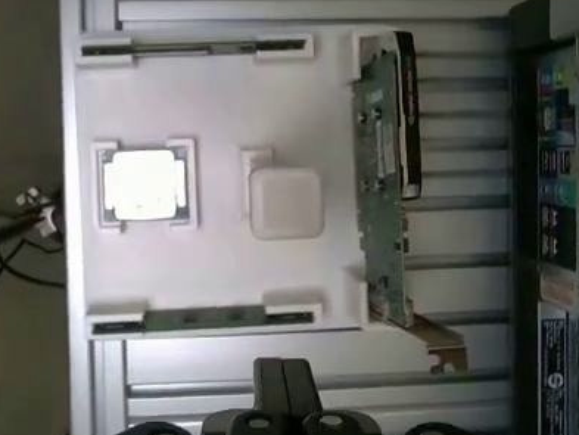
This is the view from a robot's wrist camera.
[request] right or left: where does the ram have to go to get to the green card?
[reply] right
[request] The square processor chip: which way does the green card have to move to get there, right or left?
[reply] left
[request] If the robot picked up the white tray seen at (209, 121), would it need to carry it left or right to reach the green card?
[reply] right
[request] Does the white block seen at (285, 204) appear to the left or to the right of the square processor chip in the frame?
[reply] right
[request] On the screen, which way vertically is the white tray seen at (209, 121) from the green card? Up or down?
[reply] up
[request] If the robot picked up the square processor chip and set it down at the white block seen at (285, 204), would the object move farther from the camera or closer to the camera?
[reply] closer
